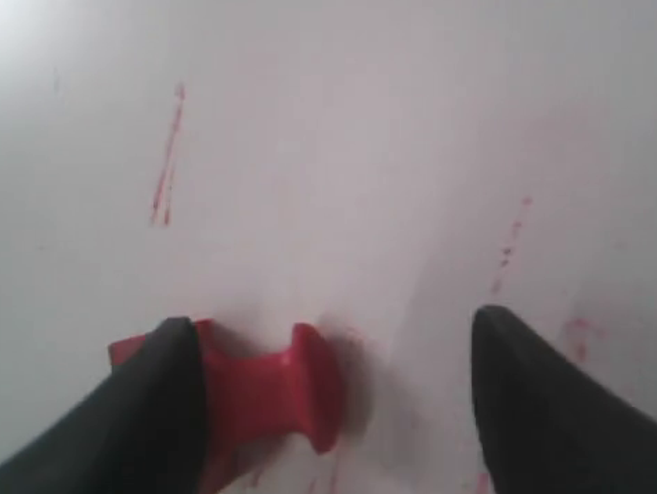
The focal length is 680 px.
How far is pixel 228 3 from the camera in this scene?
15.6cm

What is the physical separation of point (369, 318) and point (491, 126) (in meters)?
0.047

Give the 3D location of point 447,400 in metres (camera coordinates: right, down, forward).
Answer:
(0.024, 0.031, 0.140)

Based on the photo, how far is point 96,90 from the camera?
0.178m

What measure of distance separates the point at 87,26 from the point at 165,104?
1.35 inches

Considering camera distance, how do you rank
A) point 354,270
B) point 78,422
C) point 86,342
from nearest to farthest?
point 78,422, point 354,270, point 86,342

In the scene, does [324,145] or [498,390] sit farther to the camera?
[324,145]

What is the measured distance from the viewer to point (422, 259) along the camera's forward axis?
0.140 metres

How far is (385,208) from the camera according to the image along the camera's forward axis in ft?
0.466

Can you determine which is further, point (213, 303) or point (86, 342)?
point (86, 342)

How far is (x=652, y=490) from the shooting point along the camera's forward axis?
0.228 feet

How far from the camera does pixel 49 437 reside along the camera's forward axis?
80 mm

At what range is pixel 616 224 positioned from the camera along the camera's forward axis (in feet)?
0.399

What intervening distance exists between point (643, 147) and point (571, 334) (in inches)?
1.40

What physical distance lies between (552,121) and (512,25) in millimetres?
20

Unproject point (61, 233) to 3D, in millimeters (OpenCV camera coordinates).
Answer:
(-74, -4, 189)

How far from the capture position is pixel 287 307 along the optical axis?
0.156 metres

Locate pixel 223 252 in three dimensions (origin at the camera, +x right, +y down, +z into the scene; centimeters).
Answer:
(-2.5, 0.1, 16.3)

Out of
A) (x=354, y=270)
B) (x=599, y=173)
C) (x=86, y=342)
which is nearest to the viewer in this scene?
(x=599, y=173)

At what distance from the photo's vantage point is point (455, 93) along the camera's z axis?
13.3cm

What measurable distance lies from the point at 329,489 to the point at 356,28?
3.96 inches

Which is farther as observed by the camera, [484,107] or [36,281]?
[36,281]

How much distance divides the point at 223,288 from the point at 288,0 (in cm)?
6.8
